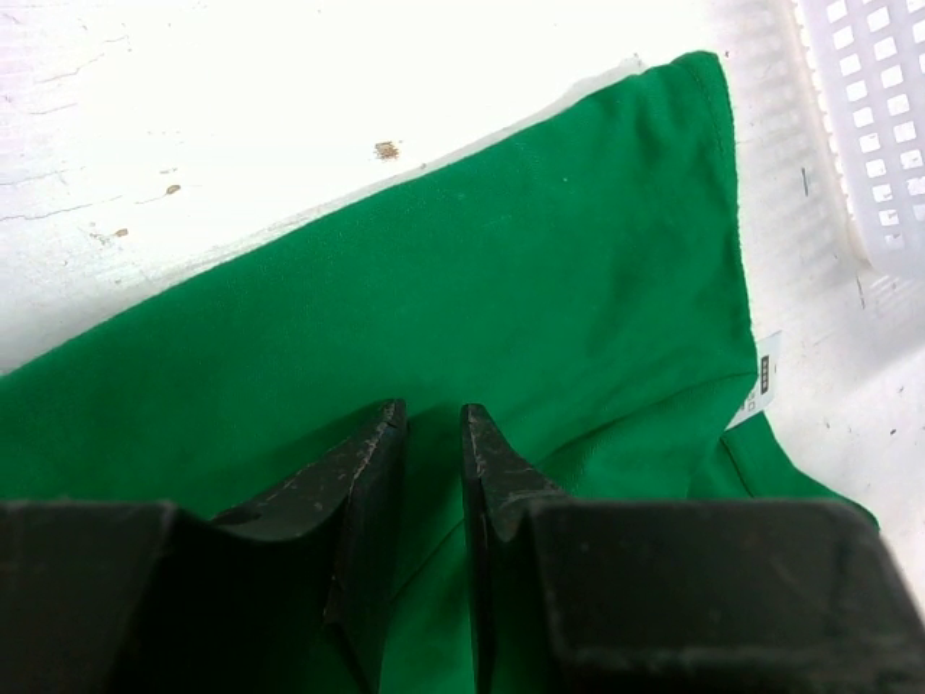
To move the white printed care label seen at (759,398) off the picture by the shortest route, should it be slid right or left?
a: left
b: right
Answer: b: right
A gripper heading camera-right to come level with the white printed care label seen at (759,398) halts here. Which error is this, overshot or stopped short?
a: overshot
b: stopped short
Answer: b: stopped short
